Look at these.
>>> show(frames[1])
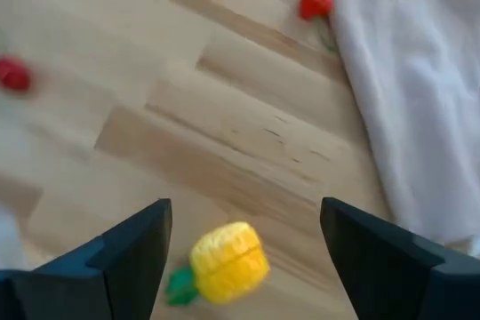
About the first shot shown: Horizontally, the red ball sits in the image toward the left.
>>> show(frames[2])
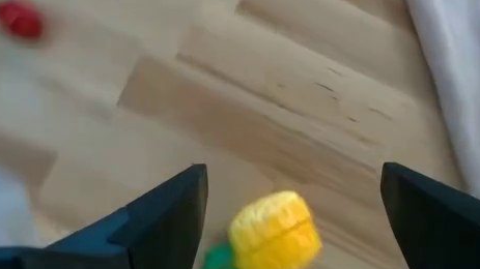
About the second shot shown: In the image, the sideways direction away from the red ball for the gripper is right.
